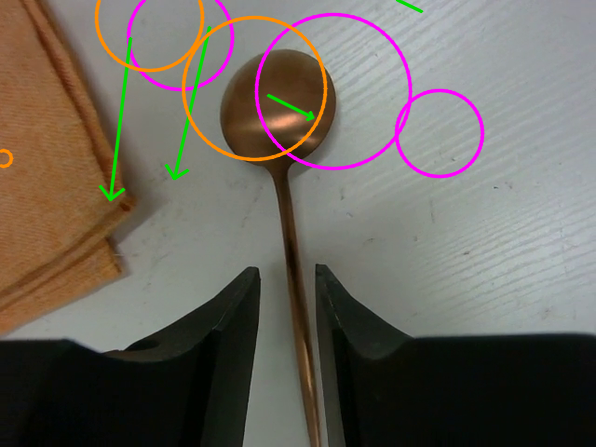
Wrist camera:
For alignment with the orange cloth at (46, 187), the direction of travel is left.
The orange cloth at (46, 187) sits 7 in from the camera.
